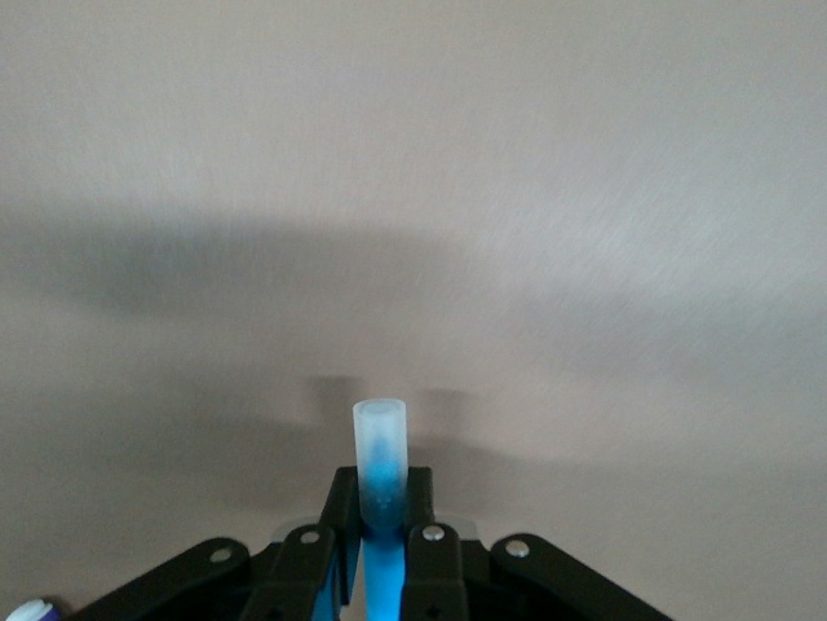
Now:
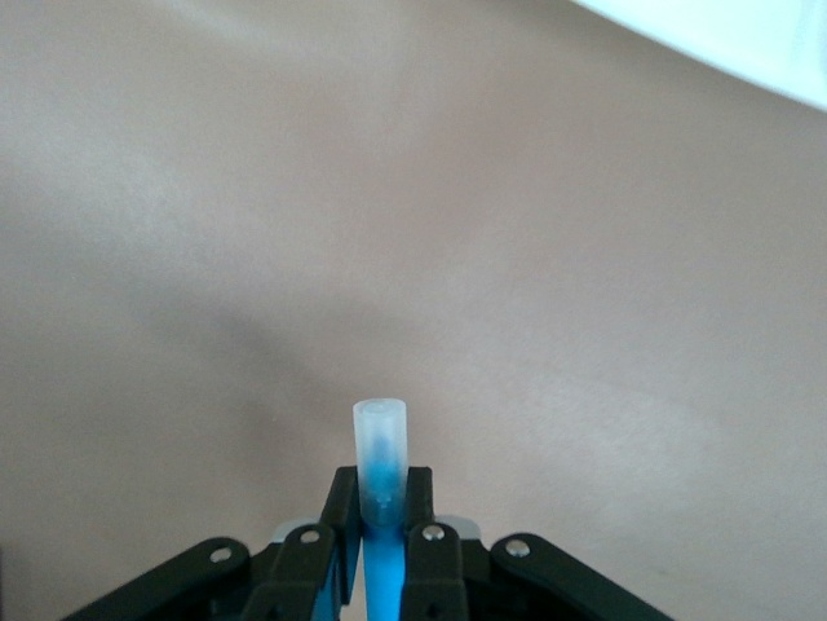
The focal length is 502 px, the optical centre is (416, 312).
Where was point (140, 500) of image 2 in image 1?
[246, 474]
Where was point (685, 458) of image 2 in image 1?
out of view
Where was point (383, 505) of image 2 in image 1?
moved
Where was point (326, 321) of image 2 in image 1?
[452, 77]
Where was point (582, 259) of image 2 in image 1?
out of view
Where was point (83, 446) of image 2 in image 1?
[123, 422]
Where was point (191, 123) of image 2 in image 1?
out of view
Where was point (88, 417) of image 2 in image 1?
[111, 374]
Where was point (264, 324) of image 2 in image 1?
[343, 119]
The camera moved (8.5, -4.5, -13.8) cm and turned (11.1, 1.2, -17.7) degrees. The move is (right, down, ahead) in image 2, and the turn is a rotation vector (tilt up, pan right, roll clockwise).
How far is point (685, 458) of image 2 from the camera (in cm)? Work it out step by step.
Match in image 1: out of view, so can't triangulate
Depth by eye ≈ 30.9 cm
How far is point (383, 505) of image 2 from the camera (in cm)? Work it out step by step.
Match in image 1: it moved, so can't triangulate
Depth by eye ≈ 14.3 cm
